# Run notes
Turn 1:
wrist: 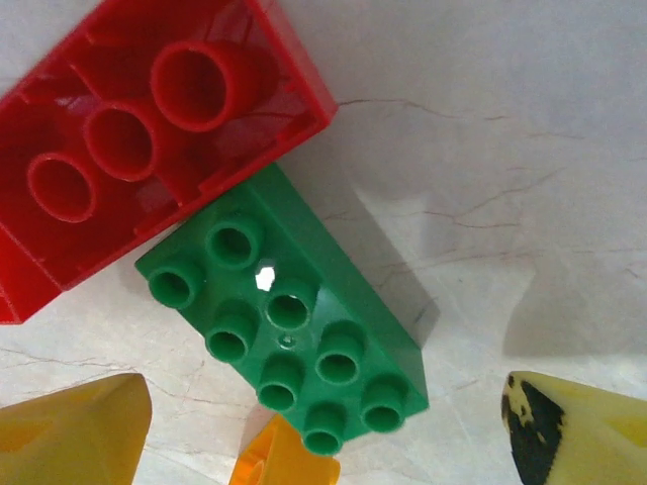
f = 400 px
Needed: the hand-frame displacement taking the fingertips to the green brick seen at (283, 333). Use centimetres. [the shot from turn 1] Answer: 0.9 left, 1.9 up and 0.2 back
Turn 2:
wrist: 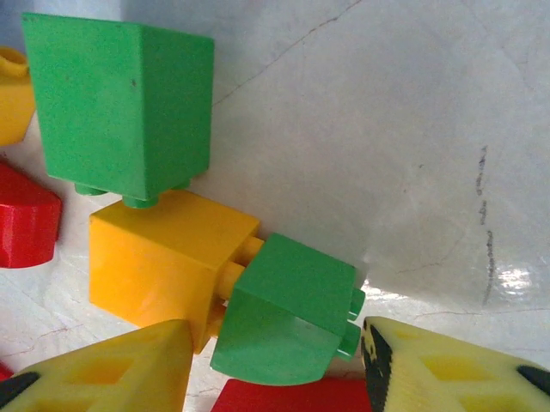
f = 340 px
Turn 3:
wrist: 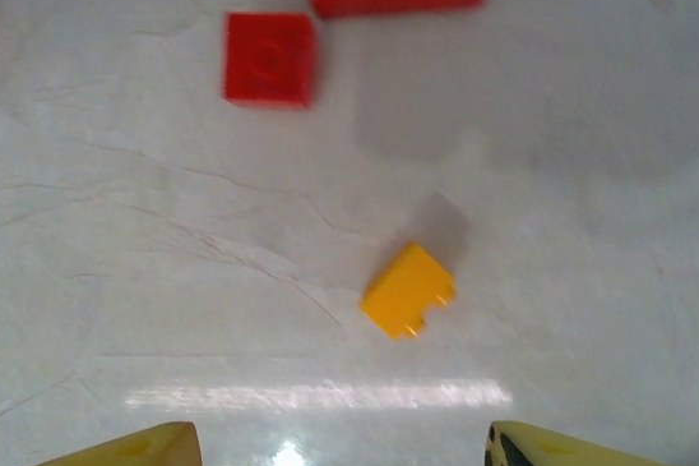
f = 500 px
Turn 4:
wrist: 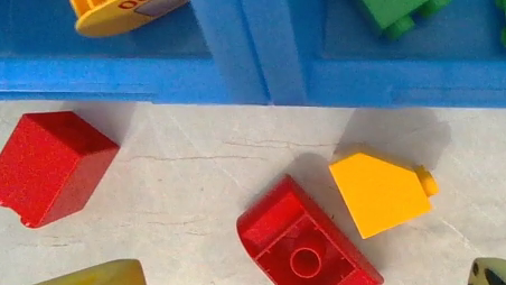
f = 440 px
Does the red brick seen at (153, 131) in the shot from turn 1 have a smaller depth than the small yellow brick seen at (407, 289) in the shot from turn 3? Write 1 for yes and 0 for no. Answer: 1
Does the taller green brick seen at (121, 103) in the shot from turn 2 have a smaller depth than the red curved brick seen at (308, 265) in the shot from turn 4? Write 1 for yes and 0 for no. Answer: 1
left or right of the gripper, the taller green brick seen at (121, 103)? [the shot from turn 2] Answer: left
